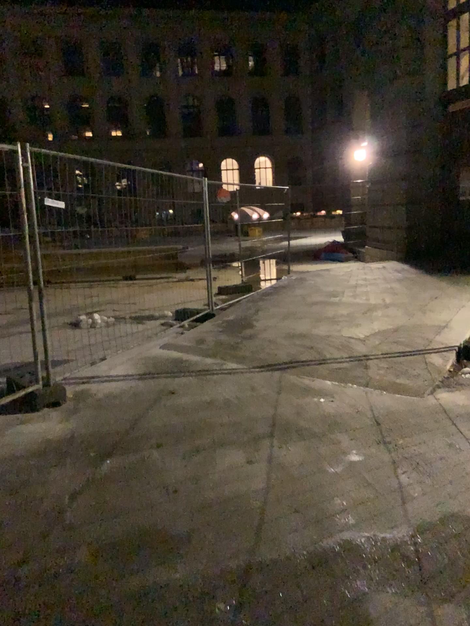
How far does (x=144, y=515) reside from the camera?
2.50m

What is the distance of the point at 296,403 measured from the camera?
397cm

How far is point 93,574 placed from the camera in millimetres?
2098

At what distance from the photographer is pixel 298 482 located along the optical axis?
2.78 m

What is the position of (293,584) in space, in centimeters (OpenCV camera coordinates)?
(23, 107, 201)

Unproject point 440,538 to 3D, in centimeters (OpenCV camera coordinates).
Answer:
(90, 101, 228)

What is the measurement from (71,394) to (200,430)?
4.37 ft

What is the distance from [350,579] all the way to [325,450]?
1.15 metres

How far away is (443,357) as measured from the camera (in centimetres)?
488

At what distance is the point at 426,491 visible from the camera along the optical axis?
2660 millimetres

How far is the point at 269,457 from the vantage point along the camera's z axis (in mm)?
3078

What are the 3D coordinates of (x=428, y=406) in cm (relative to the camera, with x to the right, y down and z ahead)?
(141, 73, 379)

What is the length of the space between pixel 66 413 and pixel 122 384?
0.71 m

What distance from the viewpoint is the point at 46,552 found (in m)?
2.24

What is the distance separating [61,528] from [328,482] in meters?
1.35

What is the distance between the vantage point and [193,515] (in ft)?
8.18

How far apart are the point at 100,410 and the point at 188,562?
193 cm
